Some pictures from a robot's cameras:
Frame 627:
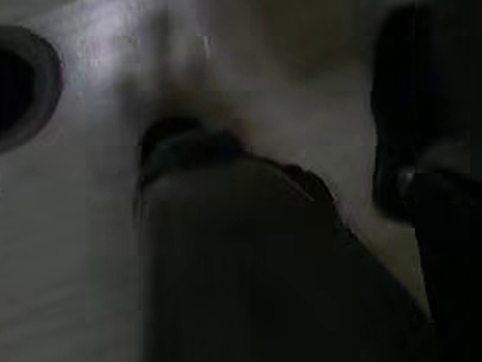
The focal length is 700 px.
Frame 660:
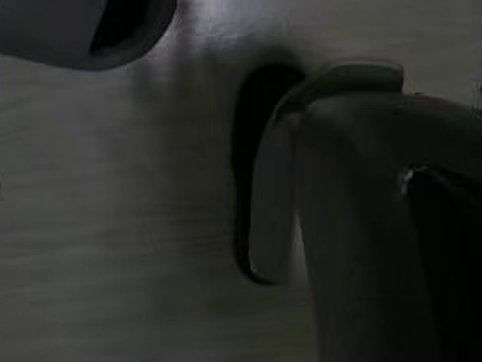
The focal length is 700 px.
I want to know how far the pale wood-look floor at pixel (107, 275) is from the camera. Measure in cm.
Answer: Roughly 61.9 cm.
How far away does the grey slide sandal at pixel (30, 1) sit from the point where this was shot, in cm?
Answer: Roughly 50.9 cm.
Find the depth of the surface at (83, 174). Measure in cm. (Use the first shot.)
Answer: Roughly 56.6 cm.
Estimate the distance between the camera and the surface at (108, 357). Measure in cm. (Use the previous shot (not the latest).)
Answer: Roughly 60.7 cm.
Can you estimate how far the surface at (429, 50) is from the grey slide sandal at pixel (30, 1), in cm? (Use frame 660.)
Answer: Roughly 32.4 cm.
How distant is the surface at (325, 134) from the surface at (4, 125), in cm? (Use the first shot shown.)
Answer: Roughly 26.2 cm.
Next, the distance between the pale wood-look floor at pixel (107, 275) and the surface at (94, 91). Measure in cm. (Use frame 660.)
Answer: Roughly 16.5 cm.
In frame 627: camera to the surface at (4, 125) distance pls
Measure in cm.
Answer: Roughly 53.3 cm.
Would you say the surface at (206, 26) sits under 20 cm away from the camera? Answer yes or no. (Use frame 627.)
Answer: No.
